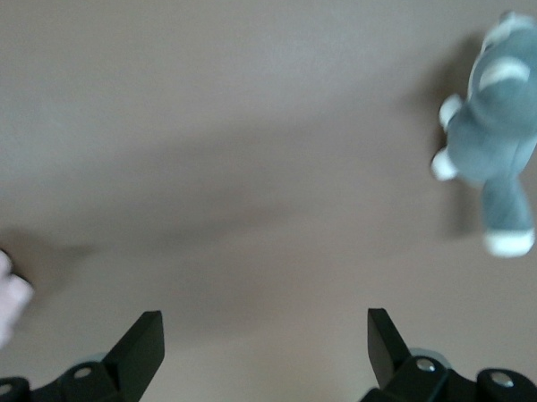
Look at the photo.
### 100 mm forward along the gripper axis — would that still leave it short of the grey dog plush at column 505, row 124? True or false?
True

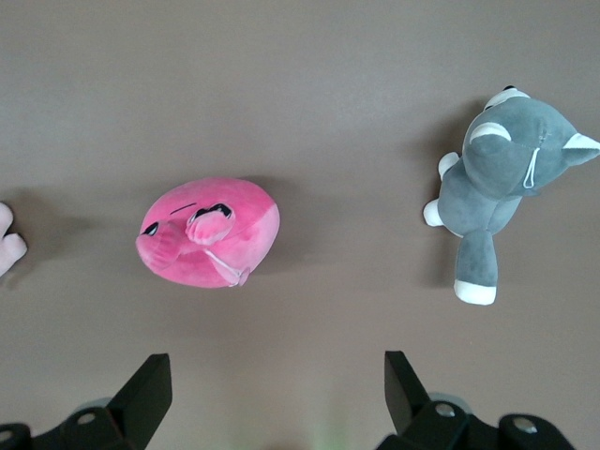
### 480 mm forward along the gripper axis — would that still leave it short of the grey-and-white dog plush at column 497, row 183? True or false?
False

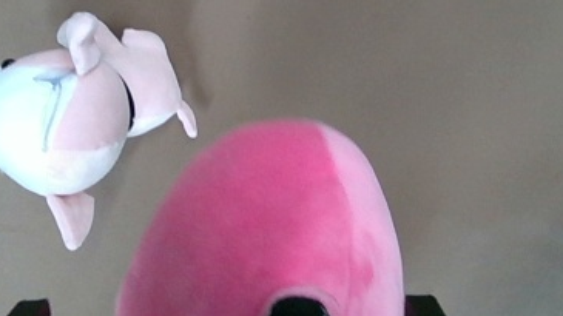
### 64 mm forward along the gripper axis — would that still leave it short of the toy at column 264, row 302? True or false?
False

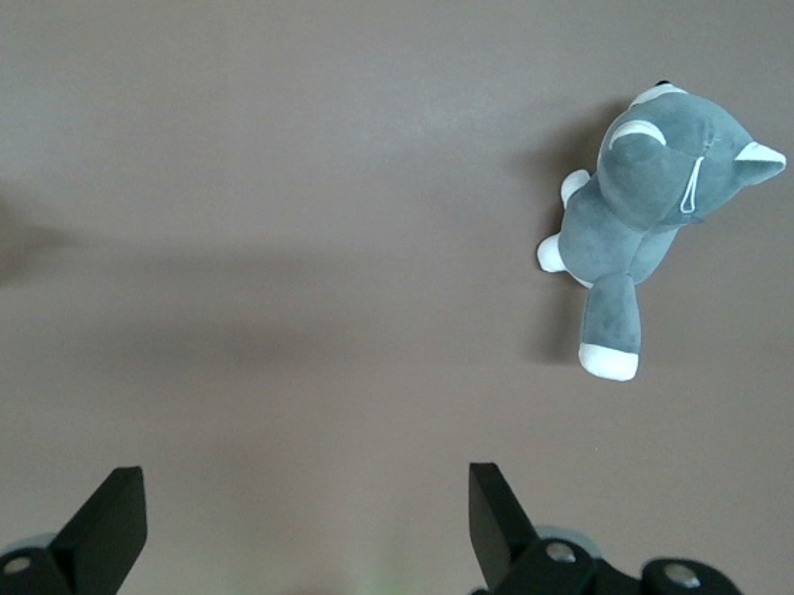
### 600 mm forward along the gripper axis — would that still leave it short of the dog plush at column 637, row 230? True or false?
False

